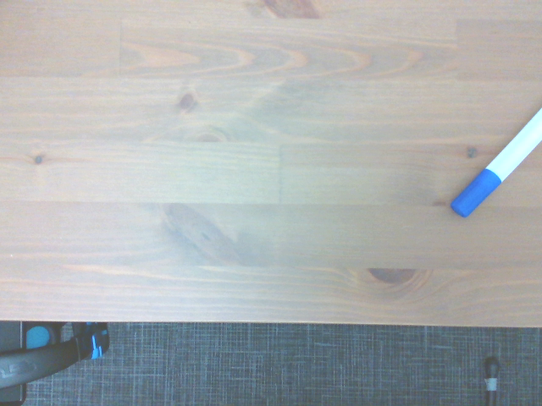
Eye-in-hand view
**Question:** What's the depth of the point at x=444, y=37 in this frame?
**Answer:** About 366 mm

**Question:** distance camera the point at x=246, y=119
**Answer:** About 365 mm

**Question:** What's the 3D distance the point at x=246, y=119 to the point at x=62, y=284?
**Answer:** About 173 mm

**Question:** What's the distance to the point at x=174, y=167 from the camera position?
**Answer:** About 364 mm

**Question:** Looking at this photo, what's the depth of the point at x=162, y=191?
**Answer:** About 363 mm

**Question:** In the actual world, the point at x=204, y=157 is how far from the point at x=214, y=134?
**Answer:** About 18 mm

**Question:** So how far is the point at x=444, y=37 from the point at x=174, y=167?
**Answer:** About 211 mm

